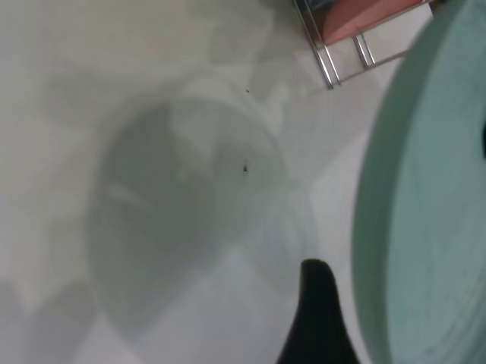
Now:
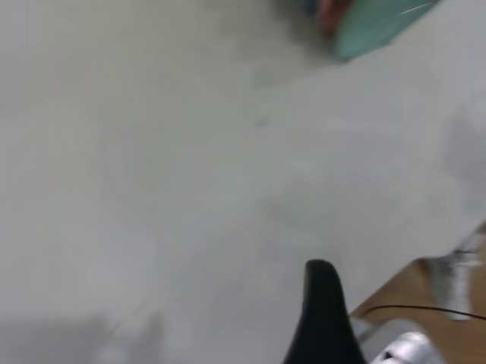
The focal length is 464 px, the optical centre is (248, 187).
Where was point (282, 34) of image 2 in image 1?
[262, 26]
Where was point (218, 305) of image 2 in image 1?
out of view
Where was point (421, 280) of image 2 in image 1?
out of view
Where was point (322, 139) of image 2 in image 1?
[310, 189]
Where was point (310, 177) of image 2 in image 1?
[300, 248]
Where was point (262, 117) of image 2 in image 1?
[244, 155]
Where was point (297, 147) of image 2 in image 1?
[285, 203]
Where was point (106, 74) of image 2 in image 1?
out of view
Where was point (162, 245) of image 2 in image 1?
out of view
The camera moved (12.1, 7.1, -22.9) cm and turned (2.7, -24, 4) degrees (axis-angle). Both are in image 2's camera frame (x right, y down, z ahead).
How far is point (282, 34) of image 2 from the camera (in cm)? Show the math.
Match in image 1: (262, 26)
Lens distortion: small
Corrected for the turn = (262, 26) rotated by (-2.7, 24, -4) degrees = (457, 27)
Parallax in x = 457 - 282 = 175 px
Pixels from centre = 457 - 248 = 209 px
Depth = (focal length × move right - pixels from centre × move ahead) / parallax = (464 × 12.1 - 209 × (-22.9)) / 175 = (5614.4 - (-4786.1)) / 175 = 10400.5 / 175 = 59.4 cm
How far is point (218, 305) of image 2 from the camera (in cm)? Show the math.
Match in image 1: out of view, so can't triangulate
Depth by eye ≈ 47.8 cm
